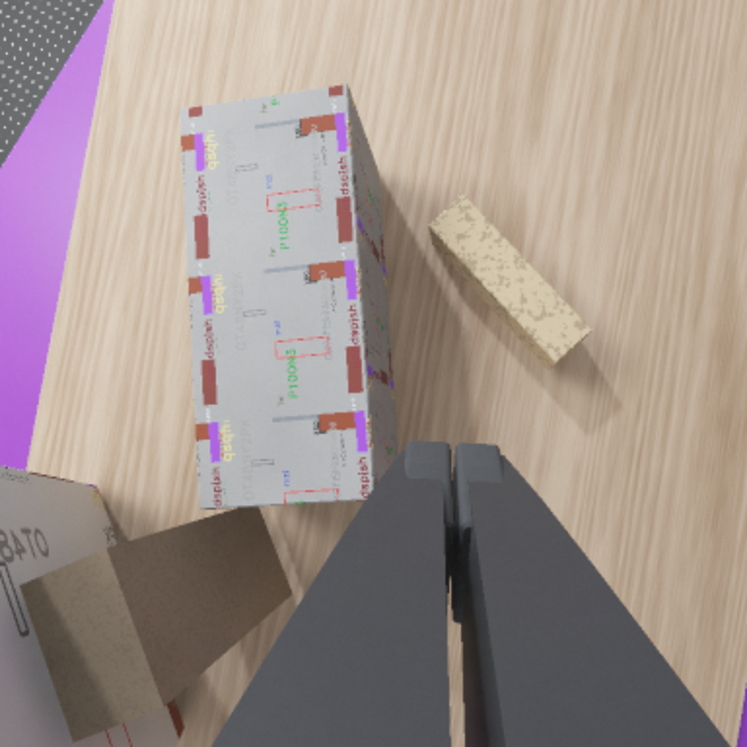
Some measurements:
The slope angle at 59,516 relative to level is 66 deg.
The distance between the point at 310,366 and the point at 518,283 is 4.6 inches.
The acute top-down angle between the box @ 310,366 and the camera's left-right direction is 86 deg.
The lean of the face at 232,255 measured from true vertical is 90 deg.
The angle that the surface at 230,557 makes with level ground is 90 deg.
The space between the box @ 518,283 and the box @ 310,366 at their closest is 1.1 inches.
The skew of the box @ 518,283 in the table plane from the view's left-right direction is 49 deg.
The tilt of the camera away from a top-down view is 14 deg.
